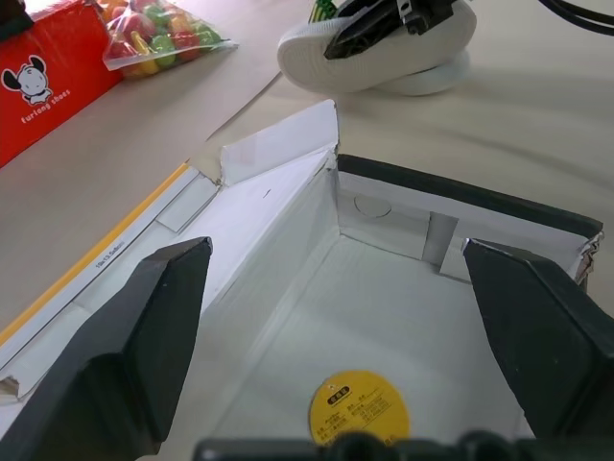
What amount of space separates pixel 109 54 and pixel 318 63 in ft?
0.696

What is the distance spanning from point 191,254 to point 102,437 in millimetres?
40

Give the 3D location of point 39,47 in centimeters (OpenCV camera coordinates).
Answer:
(-24.0, -16.6, 33.5)

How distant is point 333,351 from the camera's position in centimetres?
21.3

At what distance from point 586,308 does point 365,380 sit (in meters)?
0.152

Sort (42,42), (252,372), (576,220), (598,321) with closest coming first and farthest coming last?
(598,321) → (576,220) → (252,372) → (42,42)

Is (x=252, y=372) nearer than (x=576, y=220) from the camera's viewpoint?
No

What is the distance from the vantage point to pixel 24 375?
0.213 metres

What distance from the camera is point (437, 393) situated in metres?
0.194

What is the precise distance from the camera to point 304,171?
0.689 ft

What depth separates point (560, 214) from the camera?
0.579 ft

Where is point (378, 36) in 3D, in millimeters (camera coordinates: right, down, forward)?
(59, -160, 305)

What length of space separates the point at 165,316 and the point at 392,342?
0.547ft

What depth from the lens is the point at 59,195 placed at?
1.016ft

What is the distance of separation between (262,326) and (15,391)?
0.462ft

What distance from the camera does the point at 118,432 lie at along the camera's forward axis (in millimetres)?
64

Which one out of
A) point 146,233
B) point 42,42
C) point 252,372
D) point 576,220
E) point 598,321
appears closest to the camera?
point 598,321

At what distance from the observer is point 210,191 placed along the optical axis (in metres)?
0.295

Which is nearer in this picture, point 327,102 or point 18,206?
point 327,102

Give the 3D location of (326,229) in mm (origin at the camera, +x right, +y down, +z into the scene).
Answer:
(13, -2, 246)

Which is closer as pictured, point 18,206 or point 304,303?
point 304,303

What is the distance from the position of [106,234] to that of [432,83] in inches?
12.06

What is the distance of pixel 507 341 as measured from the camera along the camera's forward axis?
0.267 feet
